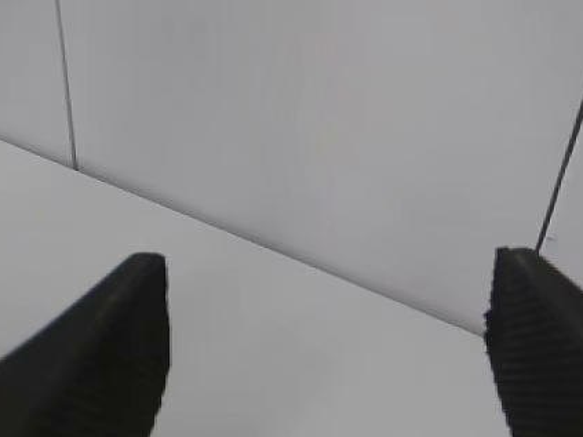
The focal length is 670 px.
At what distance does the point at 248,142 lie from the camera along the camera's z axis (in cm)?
49.9

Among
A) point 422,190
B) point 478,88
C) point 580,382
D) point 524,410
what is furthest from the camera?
point 422,190

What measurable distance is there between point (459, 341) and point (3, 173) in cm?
39.1

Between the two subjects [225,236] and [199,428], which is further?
[225,236]

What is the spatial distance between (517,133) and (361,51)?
4.28 inches

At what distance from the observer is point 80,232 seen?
0.53 m

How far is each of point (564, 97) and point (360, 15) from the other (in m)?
0.13

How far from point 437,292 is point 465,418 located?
97 millimetres

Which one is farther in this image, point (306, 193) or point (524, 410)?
point (306, 193)

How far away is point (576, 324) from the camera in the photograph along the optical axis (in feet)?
0.30

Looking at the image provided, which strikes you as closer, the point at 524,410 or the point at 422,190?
the point at 524,410

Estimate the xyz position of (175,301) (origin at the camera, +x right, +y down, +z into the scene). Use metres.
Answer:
(-0.078, 0.056, 0.474)

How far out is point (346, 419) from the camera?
16.01 inches

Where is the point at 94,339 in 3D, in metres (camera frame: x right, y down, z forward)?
(-0.025, 0.016, 0.092)

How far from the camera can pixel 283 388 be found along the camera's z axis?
0.42 meters

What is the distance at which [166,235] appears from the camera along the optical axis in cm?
53.0

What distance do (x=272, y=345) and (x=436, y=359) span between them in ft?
0.35

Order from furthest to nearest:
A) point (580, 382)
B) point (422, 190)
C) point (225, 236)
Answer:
point (225, 236), point (422, 190), point (580, 382)

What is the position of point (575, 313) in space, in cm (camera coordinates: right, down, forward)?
(3.9, 1.3, 9.3)

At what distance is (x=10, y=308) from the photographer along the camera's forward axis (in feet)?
1.50

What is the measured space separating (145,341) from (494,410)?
357mm

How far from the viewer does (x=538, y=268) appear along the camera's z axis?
0.11 m

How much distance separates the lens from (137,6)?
48.7 centimetres
